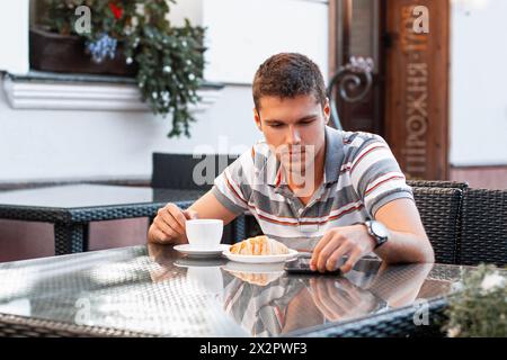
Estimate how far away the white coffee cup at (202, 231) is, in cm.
234.8
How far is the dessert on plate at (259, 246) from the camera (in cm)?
220.5
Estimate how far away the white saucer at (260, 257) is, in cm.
217.0
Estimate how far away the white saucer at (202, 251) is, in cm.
230.9
